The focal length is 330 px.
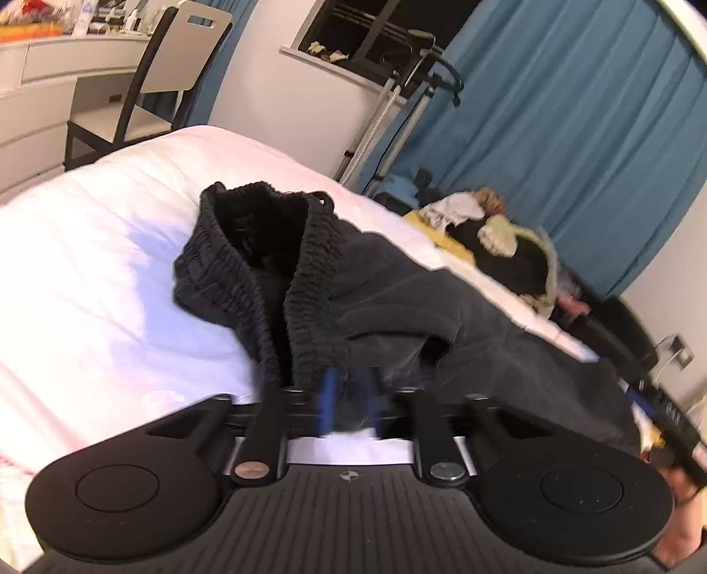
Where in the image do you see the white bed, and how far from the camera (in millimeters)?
(88, 273), 239 millimeters

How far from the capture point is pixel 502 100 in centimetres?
127.6

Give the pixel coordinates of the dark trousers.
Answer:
(397, 300)

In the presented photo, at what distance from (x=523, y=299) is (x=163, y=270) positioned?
133.6 centimetres

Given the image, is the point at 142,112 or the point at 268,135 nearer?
the point at 142,112

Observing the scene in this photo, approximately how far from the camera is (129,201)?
34.3 centimetres

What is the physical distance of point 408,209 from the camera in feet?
4.369

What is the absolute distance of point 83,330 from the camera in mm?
202

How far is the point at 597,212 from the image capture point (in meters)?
1.460

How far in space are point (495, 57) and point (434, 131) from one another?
52.0cm

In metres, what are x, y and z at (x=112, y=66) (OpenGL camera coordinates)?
(-0.858, 0.834, -0.742)

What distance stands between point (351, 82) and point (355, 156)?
0.465 metres

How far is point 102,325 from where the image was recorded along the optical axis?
0.217m

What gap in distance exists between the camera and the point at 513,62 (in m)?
1.150

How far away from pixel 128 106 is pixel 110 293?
38.31 inches

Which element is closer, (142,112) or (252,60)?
(142,112)

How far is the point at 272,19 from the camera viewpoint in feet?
4.121

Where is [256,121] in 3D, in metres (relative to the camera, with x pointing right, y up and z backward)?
(-0.512, 0.970, -1.602)
